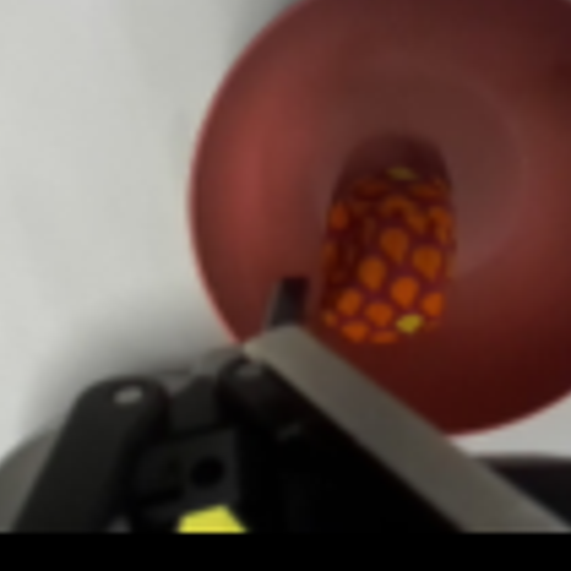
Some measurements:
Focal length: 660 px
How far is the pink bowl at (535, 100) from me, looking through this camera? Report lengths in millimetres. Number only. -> 251
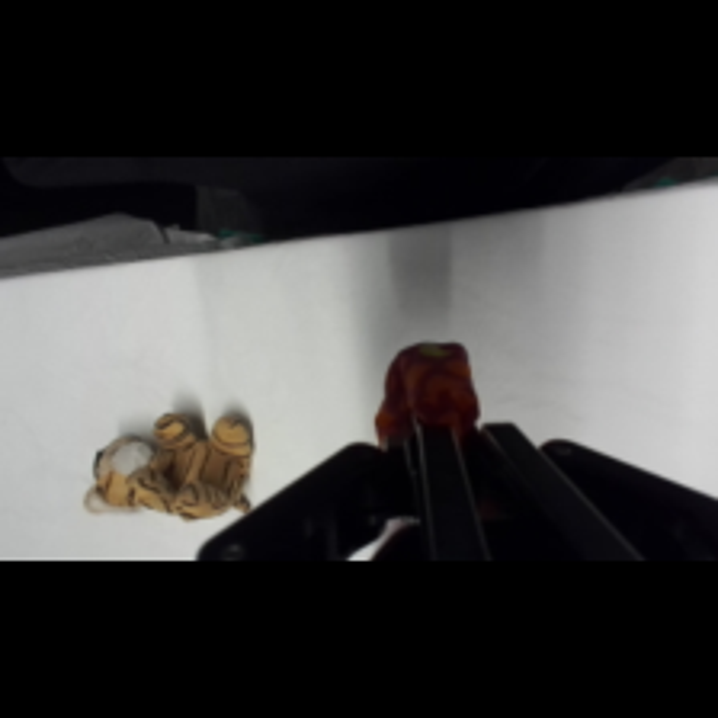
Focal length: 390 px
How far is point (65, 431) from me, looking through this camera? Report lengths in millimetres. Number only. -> 372
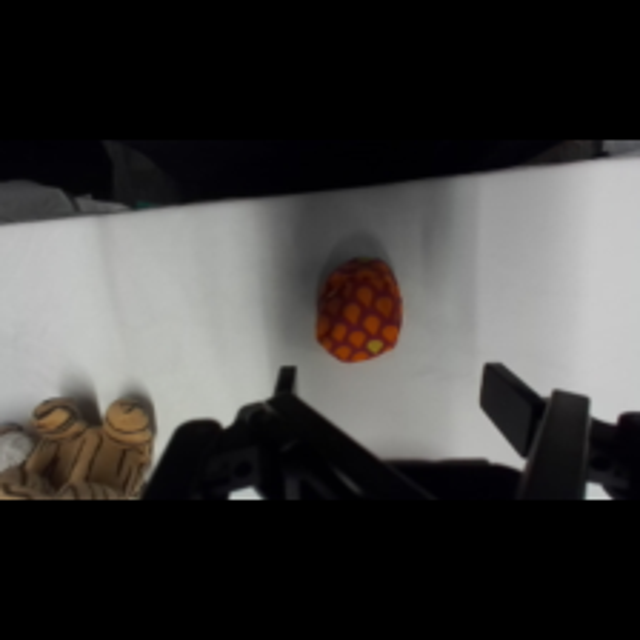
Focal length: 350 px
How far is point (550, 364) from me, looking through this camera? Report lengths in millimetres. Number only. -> 277
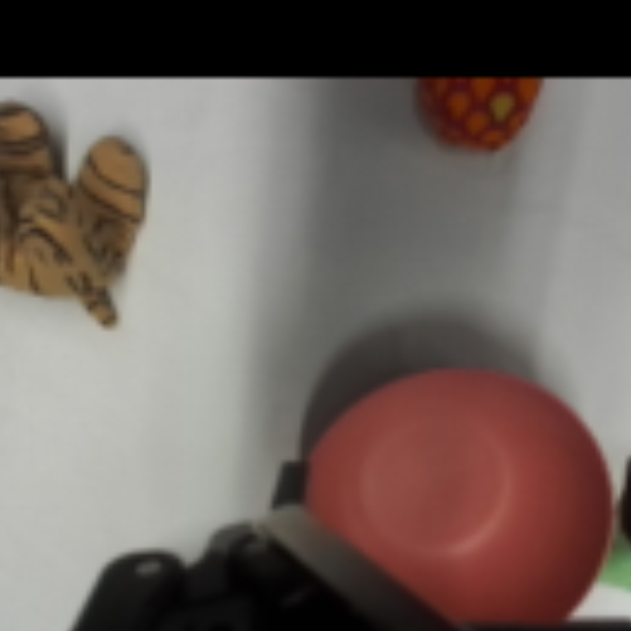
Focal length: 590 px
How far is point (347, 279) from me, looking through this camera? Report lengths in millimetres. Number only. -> 347
